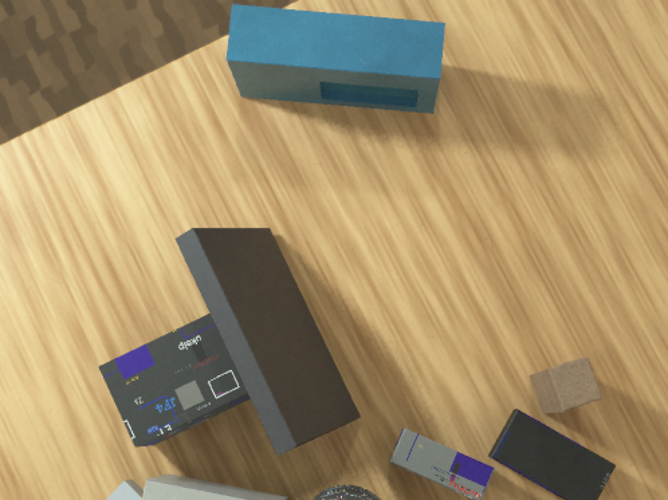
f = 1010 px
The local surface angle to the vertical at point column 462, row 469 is 90°.
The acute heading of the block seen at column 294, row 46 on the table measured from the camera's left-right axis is 5°.
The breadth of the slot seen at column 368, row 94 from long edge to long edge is 3.1 cm.
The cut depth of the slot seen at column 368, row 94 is 0.6 cm.
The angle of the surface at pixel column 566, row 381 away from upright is 90°.
